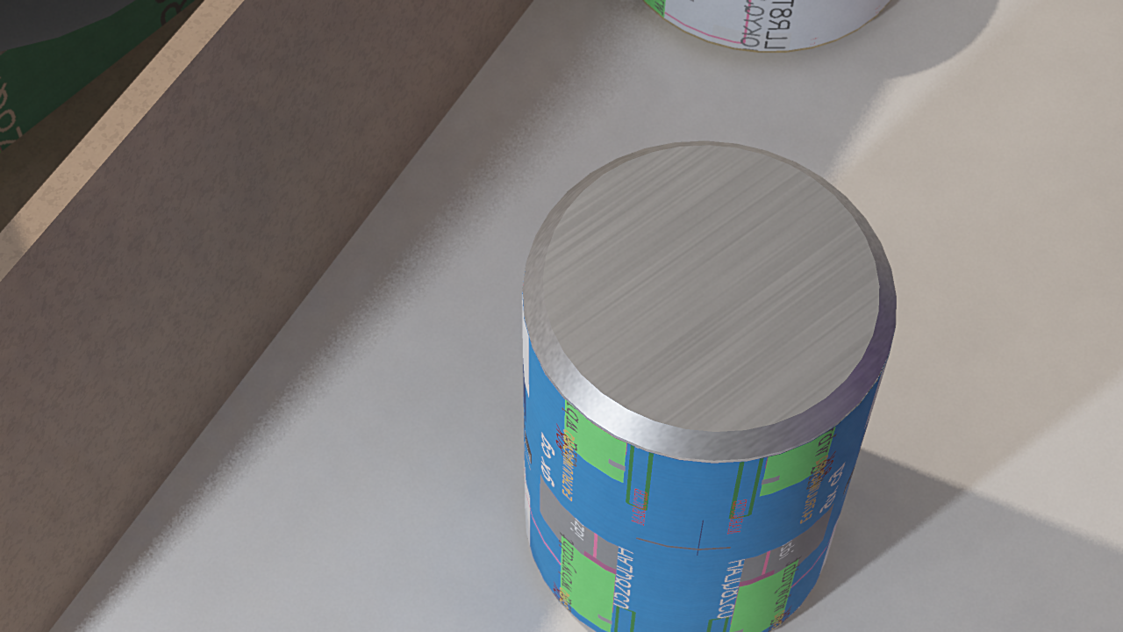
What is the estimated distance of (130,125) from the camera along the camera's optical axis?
1.288ft

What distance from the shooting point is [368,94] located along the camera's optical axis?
1.605ft

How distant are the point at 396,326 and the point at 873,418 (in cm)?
12.4

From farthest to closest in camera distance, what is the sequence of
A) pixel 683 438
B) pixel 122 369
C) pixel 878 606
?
pixel 878 606 → pixel 122 369 → pixel 683 438

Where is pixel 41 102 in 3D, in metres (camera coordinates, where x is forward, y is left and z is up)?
(0.532, 0.140, 0.058)

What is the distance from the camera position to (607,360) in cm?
37.8

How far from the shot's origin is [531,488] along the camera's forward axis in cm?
44.1

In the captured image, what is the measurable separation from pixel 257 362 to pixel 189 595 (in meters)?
0.07

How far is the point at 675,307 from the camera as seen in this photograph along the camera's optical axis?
1.260 feet

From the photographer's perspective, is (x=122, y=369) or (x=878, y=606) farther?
(x=878, y=606)

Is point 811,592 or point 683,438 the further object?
point 811,592

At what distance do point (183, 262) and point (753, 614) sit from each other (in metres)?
0.15

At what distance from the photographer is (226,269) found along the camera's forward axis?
0.46m

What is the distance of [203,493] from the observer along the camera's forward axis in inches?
19.05

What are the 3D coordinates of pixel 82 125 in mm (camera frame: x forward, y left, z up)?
(537, 130, 52)

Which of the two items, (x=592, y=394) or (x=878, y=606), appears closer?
(x=592, y=394)

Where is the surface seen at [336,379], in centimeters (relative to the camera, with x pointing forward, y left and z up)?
(50.1, 5.7, -1.6)

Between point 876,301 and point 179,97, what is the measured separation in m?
0.15

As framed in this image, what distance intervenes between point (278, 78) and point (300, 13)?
0.051 feet

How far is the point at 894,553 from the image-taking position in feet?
1.57

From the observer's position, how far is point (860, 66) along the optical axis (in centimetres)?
55.4

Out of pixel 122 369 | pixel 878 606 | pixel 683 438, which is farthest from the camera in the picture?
pixel 878 606

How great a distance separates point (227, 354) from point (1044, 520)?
20.4cm
